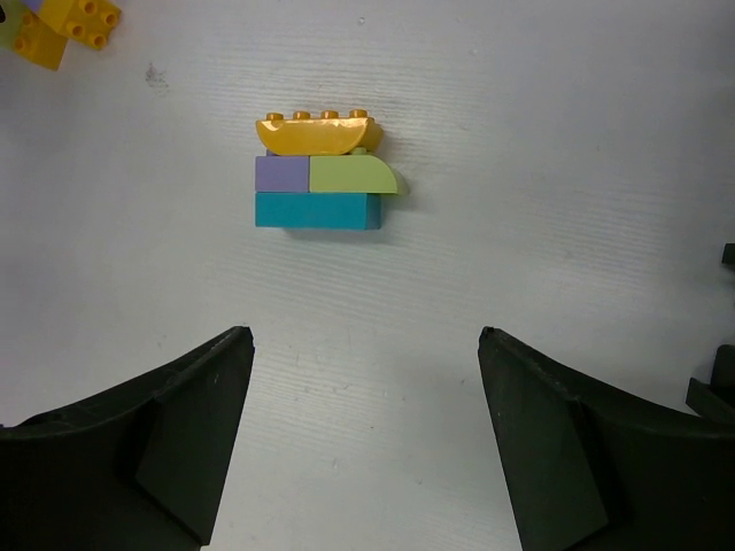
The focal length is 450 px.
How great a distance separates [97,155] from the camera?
308 millimetres

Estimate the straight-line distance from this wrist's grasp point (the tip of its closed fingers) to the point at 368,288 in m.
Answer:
0.119

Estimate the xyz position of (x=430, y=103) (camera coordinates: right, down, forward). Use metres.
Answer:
(0.037, -0.093, 0.248)

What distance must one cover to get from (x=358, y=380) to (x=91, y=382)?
20.5 centimetres

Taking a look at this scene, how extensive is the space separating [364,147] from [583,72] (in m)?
0.117

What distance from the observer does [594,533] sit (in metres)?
0.073

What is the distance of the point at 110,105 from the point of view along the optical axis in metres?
0.301

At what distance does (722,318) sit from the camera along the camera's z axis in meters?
0.223

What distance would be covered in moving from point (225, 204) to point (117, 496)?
23.4 centimetres

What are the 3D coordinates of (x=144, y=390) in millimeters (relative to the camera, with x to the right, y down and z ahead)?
(-44, 24, 91)

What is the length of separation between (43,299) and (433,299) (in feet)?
0.944

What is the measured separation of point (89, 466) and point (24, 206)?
34.6cm

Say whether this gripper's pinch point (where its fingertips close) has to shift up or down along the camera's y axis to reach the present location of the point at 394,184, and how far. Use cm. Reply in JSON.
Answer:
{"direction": "up", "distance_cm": 6.5}

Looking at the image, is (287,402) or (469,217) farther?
(287,402)

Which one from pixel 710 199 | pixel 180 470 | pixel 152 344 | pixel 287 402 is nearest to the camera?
pixel 180 470

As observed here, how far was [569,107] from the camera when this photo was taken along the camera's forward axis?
0.757 ft

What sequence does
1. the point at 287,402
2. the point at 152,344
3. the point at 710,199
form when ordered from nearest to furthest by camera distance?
the point at 710,199 → the point at 287,402 → the point at 152,344

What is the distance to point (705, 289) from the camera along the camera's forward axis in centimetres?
22.3

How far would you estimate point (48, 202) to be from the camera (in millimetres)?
322

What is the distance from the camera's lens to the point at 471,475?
0.263 metres

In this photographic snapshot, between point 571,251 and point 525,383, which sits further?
point 571,251

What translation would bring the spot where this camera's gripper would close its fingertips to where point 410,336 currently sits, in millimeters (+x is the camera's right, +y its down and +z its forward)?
(27, 16, 115)

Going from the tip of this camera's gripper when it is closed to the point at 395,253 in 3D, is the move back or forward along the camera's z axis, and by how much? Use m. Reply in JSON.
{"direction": "forward", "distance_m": 0.112}

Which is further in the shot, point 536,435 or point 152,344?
point 152,344

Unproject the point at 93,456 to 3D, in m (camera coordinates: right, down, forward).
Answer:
(-0.039, 0.027, 0.065)

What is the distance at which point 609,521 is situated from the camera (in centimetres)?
6.8
